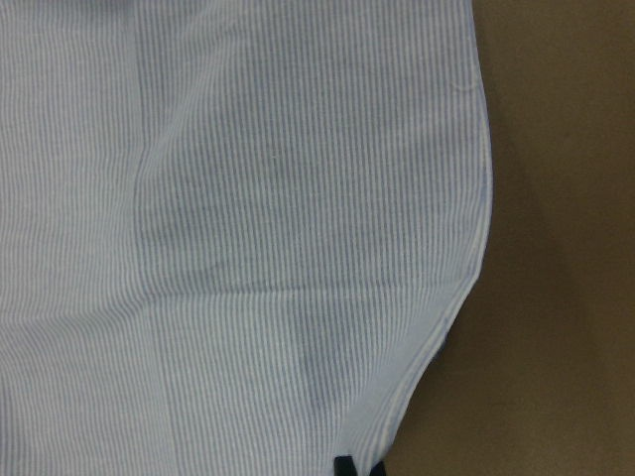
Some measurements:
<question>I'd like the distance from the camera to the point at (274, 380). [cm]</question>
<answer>19.7 cm.</answer>
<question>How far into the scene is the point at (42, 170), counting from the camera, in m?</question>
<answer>0.211 m.</answer>
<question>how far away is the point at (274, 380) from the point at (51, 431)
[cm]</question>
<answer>11.4 cm.</answer>
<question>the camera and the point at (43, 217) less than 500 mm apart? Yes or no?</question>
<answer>Yes.</answer>
